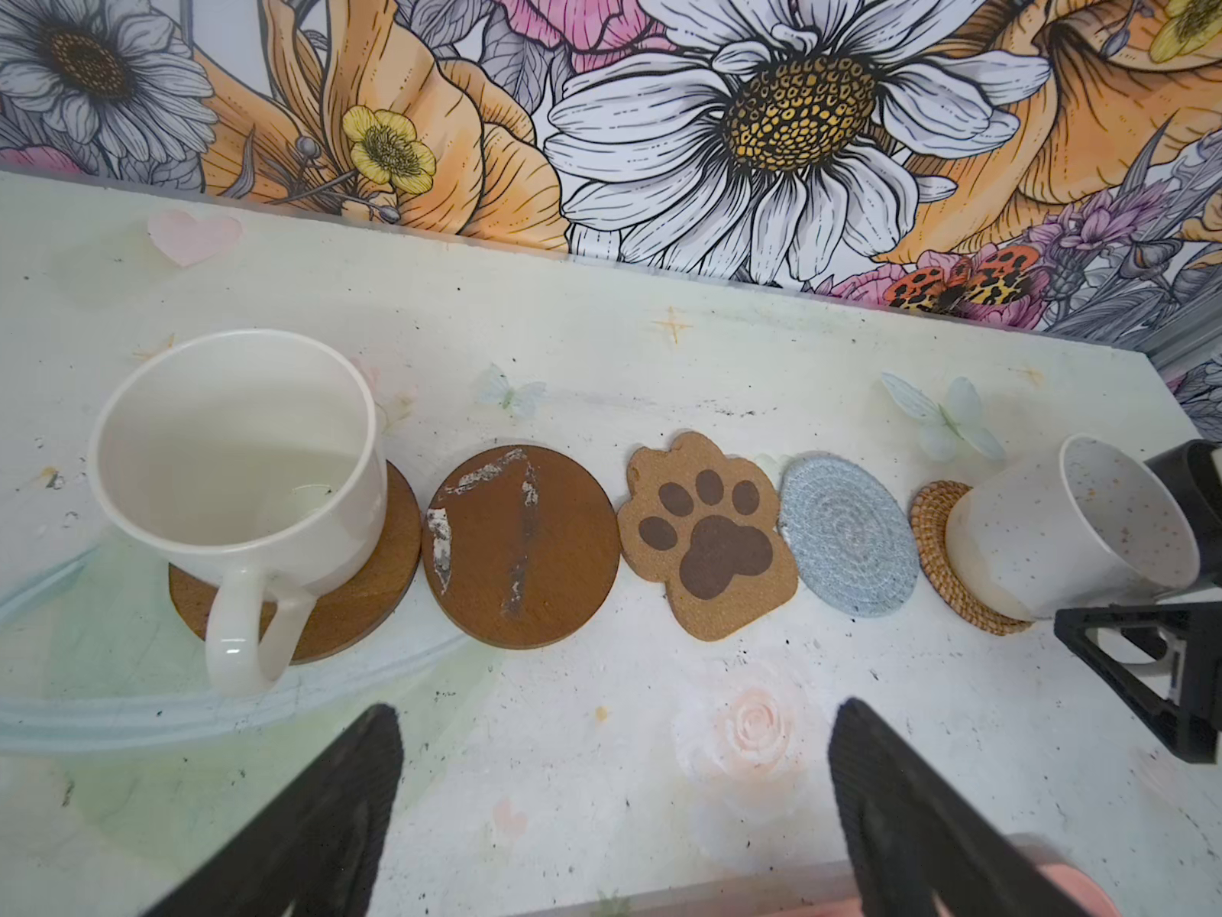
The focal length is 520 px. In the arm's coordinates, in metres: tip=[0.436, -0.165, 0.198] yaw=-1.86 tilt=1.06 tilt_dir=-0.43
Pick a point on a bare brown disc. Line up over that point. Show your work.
Bare brown disc: pixel (524, 547)
Going straight down, the gripper lands at: (517, 781)
Gap right in the image ≈ -0.007 m
Gap up in the image ≈ 0.102 m
Image right, in the arm's axes = (cos(yaw), sin(yaw)) = (cos(-1.86), sin(-1.86)) = (-0.285, -0.958)
Image up, in the arm's axes = (-sin(yaw), cos(yaw)) = (0.958, -0.285)
Move = gap right · image right + gap up · image up = -0.007 · (-0.285, -0.958) + 0.102 · (0.958, -0.285) = (0.100, -0.022) m
New position = tip + move = (0.436, -0.165) + (0.100, -0.022) = (0.536, -0.187) m
Length of the move = √(0.100² + (-0.022)²) = 0.102 m
Lined up before the move (within 0.02 m)? 0.102 ≥ 0.02, so no
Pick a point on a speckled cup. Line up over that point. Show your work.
Speckled cup: pixel (1047, 532)
Going straight down, the gripper lands at: (517, 781)
Gap right in the image ≈ 0.279 m
Gap up in the image ≈ 0.109 m
Image right, in the arm's axes = (cos(yaw), sin(yaw)) = (cos(-1.86), sin(-1.86)) = (-0.285, -0.958)
Image up, in the arm's axes = (-sin(yaw), cos(yaw)) = (0.958, -0.285)
Move = gap right · image right + gap up · image up = 0.279 · (-0.285, -0.958) + 0.109 · (0.958, -0.285) = (0.025, -0.298) m
New position = tip + move = (0.436, -0.165) + (0.025, -0.298) = (0.461, -0.463) m
Length of the move = √(0.025² + (-0.298)²) = 0.299 m
Lined up before the move (within 0.02 m)? 0.299 ≥ 0.02, so no
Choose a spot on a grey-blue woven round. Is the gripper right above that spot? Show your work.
Grey-blue woven round: pixel (848, 539)
Going straight down, the gripper lands at: (517, 781)
Gap right in the image ≈ 0.210 m
Gap up in the image ≈ 0.130 m
Image right, in the arm's axes = (cos(yaw), sin(yaw)) = (cos(-1.86), sin(-1.86)) = (-0.285, -0.958)
Image up, in the arm's axes = (-sin(yaw), cos(yaw)) = (0.958, -0.285)
Move = gap right · image right + gap up · image up = 0.210 · (-0.285, -0.958) + 0.130 · (0.958, -0.285) = (0.065, -0.238) m
New position = tip + move = (0.436, -0.165) + (0.065, -0.238) = (0.501, -0.403) m
Length of the move = √(0.065² + (-0.238)²) = 0.247 m
Lined up (within 0.02 m)? 0.247 ≥ 0.02, so no
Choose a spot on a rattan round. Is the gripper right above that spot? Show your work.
Rattan round: pixel (936, 547)
Going straight down, the gripper lands at: (517, 781)
Gap right in the image ≈ 0.282 m
Gap up in the image ≈ 0.132 m
Image right, in the arm's axes = (cos(yaw), sin(yaw)) = (cos(-1.86), sin(-1.86)) = (-0.285, -0.958)
Image up, in the arm's axes = (-sin(yaw), cos(yaw)) = (0.958, -0.285)
Move = gap right · image right + gap up · image up = 0.282 · (-0.285, -0.958) + 0.132 · (0.958, -0.285) = (0.046, -0.308) m
New position = tip + move = (0.436, -0.165) + (0.046, -0.308) = (0.482, -0.473) m
Length of the move = √(0.046² + (-0.308)²) = 0.311 m
Lined up (within 0.02 m)? 0.311 ≥ 0.02, so no
